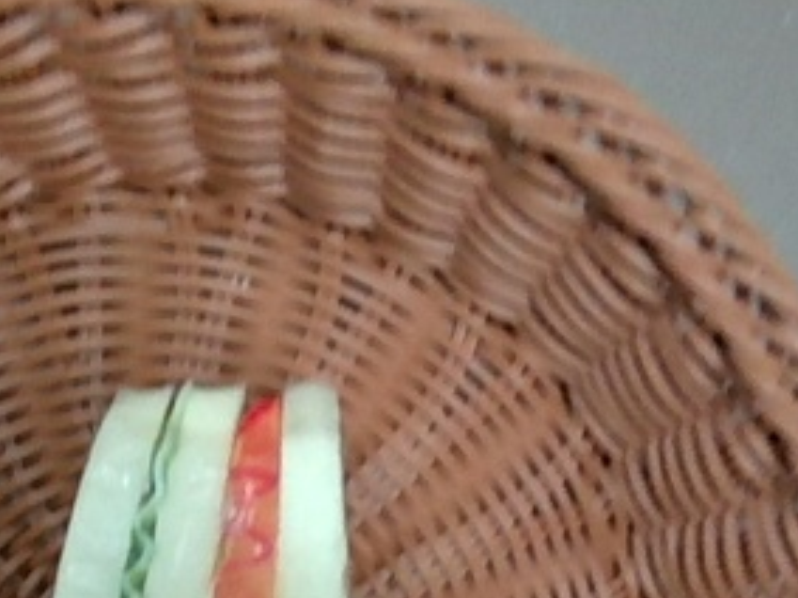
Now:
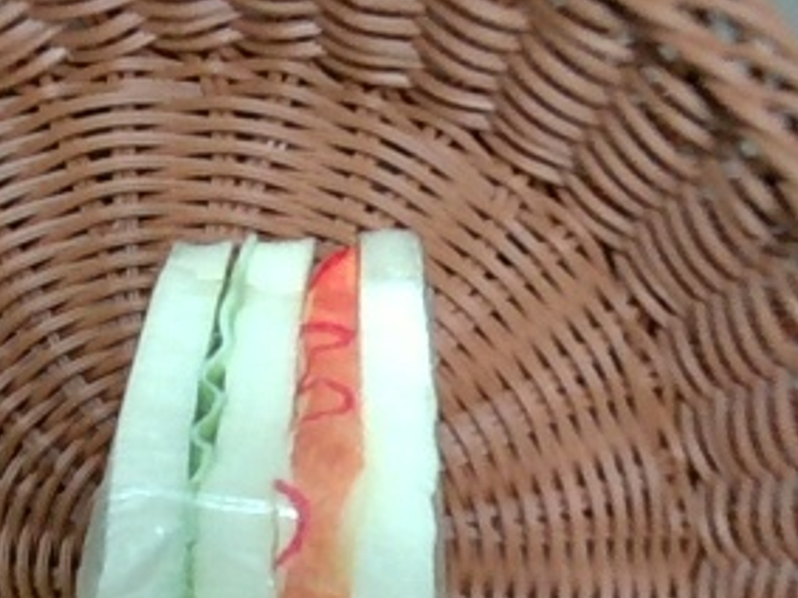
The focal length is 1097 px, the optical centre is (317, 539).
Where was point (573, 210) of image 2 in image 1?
[530, 347]
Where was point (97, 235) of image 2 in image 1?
[62, 366]
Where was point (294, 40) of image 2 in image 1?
[260, 182]
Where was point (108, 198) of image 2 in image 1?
[73, 331]
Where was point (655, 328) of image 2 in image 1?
[608, 460]
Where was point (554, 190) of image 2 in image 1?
[511, 329]
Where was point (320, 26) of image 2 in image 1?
[284, 171]
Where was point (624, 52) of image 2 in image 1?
[579, 213]
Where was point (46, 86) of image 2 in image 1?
[13, 218]
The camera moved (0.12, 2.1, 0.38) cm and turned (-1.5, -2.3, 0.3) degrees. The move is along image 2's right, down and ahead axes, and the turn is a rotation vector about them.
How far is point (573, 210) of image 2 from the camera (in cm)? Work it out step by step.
In image 1: (530, 347)
Lens distortion: small
Corrected for the turn = (530, 347) rotated by (1.5, 2.3, -0.3) degrees = (576, 314)
Shift in y = 314 - 210 = 104 px
Pixels from centre = 314 - 539 = -225 px
Depth = (focal length · move down - pixels from centre · move ahead) / shift = (1097 · 2.1 - (-225) · 0.38) / 104 = (2303.7 - (-85.5)) / 104 = 2389.2 / 104 = 23.0 cm
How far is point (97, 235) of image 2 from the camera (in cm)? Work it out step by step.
In image 1: (62, 366)
Lens distortion: small
Corrected for the turn = (62, 366) rotated by (1.5, 2.3, -0.3) degrees = (106, 339)
Shift in y = 339 - 235 = 104 px
Pixels from centre = 339 - 539 = -200 px
Depth = (focal length · move down - pixels from centre · move ahead) / shift = (1097 · 2.1 - (-200) · 0.38) / 104 = (2303.7 - (-76)) / 104 = 2379.7 / 104 = 22.9 cm
